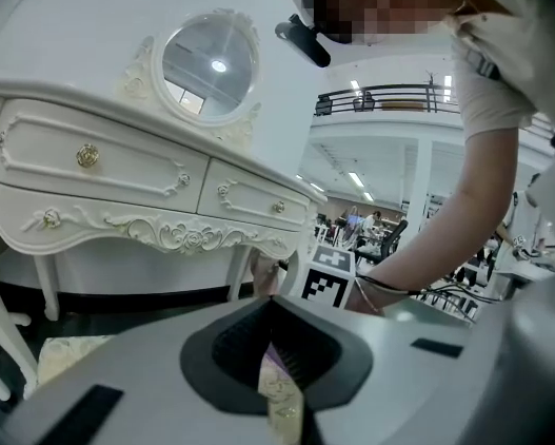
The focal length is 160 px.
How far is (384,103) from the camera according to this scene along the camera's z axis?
89.65 inches

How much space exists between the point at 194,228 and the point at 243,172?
0.530ft

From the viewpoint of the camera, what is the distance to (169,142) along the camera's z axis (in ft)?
0.70

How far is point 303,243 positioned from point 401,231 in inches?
65.49

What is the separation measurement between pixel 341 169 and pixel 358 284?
4.92 m

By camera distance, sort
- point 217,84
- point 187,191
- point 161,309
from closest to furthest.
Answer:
1. point 187,191
2. point 217,84
3. point 161,309

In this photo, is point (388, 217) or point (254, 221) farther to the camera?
point (388, 217)

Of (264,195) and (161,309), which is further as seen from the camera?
(161,309)

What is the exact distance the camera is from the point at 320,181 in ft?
17.88

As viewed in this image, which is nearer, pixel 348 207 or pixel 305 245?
pixel 305 245

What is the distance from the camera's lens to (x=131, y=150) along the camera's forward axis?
0.562 feet

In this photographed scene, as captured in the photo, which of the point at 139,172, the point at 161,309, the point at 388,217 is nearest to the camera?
the point at 139,172

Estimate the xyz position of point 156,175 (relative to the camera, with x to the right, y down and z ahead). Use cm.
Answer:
(-20.2, -7.8, 21.8)

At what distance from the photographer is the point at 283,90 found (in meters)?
0.80

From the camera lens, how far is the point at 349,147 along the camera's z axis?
10.011ft

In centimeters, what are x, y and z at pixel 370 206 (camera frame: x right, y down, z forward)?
(352.5, -59.8, 562.1)

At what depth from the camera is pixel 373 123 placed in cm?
222.7

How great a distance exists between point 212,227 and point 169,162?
15.5cm

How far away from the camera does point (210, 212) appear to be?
315 mm

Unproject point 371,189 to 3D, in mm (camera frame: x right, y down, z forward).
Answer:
(3343, -1154, 5199)

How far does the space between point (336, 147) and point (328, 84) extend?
8.013 ft

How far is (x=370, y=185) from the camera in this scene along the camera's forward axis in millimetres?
4916

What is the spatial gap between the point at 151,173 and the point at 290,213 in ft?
1.20
